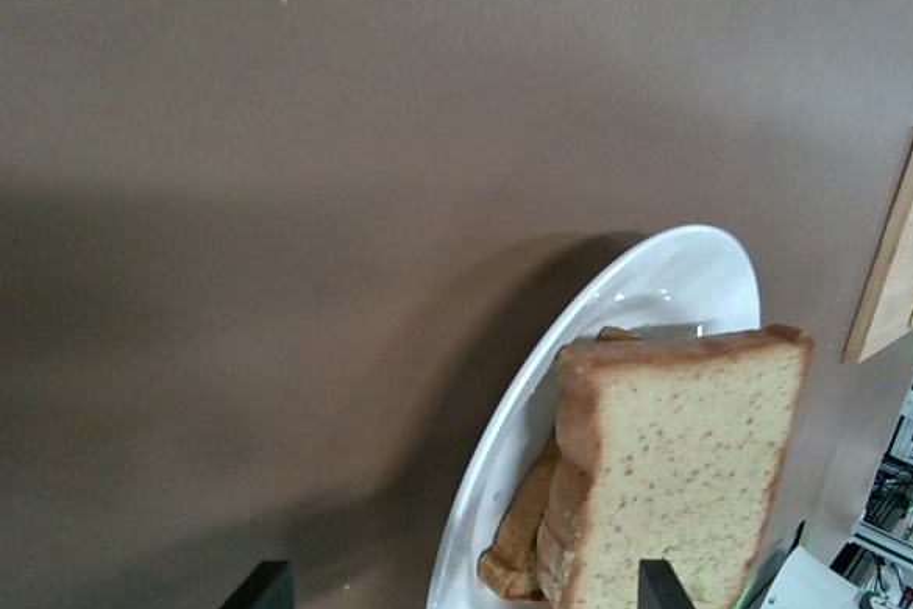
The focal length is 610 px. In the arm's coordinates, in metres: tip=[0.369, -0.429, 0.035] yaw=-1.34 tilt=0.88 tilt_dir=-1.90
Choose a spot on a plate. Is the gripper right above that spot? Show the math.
Plate: at (684, 280)
Where the gripper would land: (443, 556)
Error right in the image ≈ 0.140 m
Error up in the image ≈ 0.037 m
Image right, in the arm's axes = (cos(yaw), sin(yaw)) = (cos(-1.34), sin(-1.34)) = (0.229, -0.973)
Image up, in the arm's axes = (-sin(yaw), cos(yaw)) = (0.973, 0.229)
Move = error right · image right + error up · image up = 0.140 · (0.229, -0.973) + 0.037 · (0.973, 0.229) = (0.068, -0.128) m
New position = tip + move = (0.369, -0.429) + (0.068, -0.128) = (0.437, -0.557) m
Length of the move = √(0.068² + (-0.128)²) = 0.145 m
Lined up (within 0.02 m)? 0.145 ≥ 0.02, so no
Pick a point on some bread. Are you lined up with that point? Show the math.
Bread: at (671, 431)
Where the gripper would land: (443, 556)
Error right in the image ≈ 0.083 m
Error up in the image ≈ 0.009 m
Image right, in the arm's axes = (cos(yaw), sin(yaw)) = (cos(-1.34), sin(-1.34)) = (0.229, -0.973)
Image up, in the arm's axes = (-sin(yaw), cos(yaw)) = (0.973, 0.229)
Move = error right · image right + error up · image up = 0.083 · (0.229, -0.973) + 0.009 · (0.973, 0.229) = (0.028, -0.079) m
New position = tip + move = (0.369, -0.429) + (0.028, -0.079) = (0.397, -0.508) m
Length of the move = √(0.028² + (-0.079)²) = 0.084 m
Lined up (within 0.02 m)? 0.084 ≥ 0.02, so no
